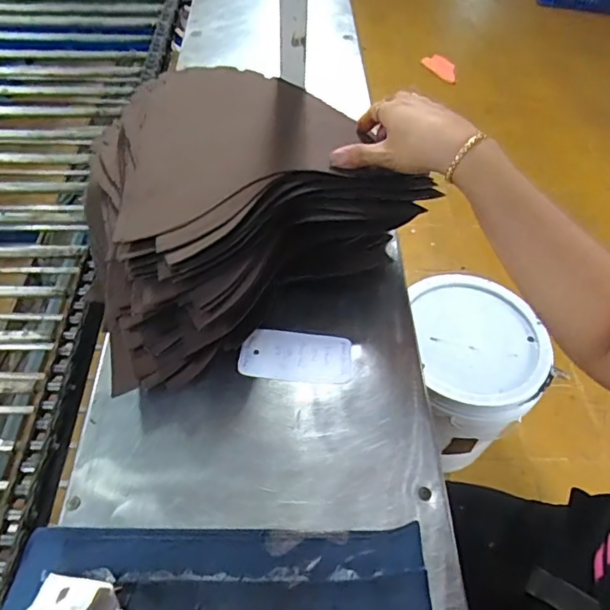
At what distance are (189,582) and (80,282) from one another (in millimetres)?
336

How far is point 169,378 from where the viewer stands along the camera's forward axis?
44.2 cm

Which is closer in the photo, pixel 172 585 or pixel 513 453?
pixel 172 585

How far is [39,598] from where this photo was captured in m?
0.345

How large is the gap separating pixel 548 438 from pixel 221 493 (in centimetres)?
106.5

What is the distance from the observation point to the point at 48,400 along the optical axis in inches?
18.73

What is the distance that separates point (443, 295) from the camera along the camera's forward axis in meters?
1.041

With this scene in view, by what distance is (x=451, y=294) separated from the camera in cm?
104.4

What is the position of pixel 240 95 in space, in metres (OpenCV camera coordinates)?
(-0.070, -0.226, 0.562)

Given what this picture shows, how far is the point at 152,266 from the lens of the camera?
0.412m

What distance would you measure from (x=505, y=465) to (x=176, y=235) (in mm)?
1072

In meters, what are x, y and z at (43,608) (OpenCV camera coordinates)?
(-0.170, 0.197, 0.339)

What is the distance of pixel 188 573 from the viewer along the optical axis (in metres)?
0.370

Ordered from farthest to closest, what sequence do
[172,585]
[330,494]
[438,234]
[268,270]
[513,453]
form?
1. [438,234]
2. [513,453]
3. [268,270]
4. [330,494]
5. [172,585]

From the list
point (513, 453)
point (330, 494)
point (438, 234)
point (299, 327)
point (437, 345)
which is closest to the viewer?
point (330, 494)

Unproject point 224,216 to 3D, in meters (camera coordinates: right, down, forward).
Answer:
(-0.067, -0.074, 0.433)

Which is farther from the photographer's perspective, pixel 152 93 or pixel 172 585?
pixel 152 93

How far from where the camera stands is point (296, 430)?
17.61 inches

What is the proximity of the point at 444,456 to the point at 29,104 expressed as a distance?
0.981 meters

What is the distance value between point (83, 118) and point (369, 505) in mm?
668

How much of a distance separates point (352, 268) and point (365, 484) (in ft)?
0.667

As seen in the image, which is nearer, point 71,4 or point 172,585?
point 172,585

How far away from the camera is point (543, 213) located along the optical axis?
0.400m
